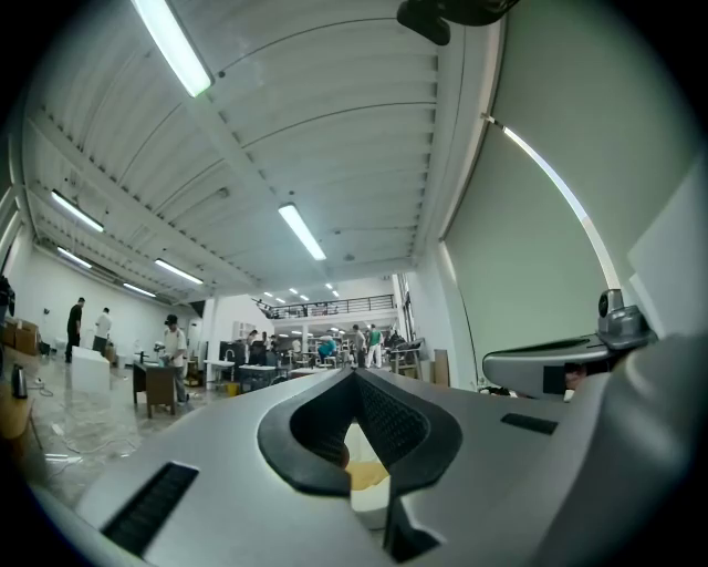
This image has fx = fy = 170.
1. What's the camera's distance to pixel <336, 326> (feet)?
roughly 16.4 ft
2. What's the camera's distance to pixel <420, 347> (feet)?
roughly 11.8 ft
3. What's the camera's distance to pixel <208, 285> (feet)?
roughly 12.3 ft
